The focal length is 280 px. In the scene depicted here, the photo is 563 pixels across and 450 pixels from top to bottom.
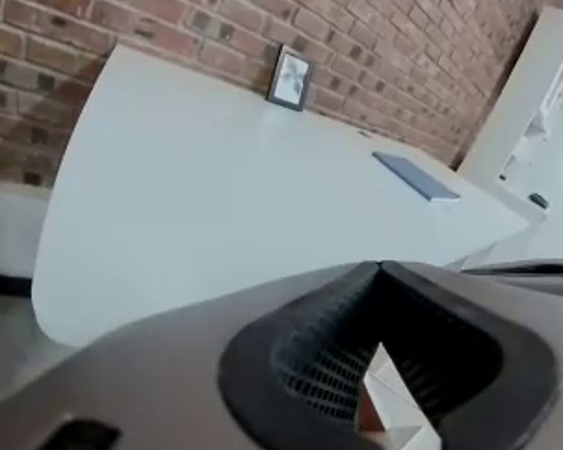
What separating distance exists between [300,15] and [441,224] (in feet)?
1.99

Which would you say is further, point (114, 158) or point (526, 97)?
point (526, 97)

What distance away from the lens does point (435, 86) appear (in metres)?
0.96

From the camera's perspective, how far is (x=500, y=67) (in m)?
1.07

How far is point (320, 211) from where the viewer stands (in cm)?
35.3

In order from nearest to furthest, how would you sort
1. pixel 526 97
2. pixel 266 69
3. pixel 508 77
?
pixel 266 69 < pixel 526 97 < pixel 508 77

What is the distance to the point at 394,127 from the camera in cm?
102.6

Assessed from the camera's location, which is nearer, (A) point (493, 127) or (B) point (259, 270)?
(B) point (259, 270)

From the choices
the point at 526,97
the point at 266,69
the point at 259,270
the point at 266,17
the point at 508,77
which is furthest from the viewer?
the point at 508,77

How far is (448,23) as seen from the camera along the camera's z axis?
750mm

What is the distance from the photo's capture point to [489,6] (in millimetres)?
746

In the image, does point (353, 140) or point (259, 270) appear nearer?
point (259, 270)

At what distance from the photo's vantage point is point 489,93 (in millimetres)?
1185

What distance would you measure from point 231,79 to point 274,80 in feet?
0.35

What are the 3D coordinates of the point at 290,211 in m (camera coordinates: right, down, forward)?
(0.010, -0.015, 0.328)

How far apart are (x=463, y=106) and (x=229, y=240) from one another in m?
1.45

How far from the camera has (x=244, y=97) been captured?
0.61 m

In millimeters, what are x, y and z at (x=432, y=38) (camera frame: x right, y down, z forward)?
(535, -678, 776)

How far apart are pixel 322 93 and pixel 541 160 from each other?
2.29 m

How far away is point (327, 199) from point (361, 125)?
67.6cm

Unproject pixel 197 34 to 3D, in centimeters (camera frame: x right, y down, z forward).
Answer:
(-21.3, -40.1, 54.9)

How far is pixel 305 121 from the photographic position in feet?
2.23

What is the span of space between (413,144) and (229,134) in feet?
3.38
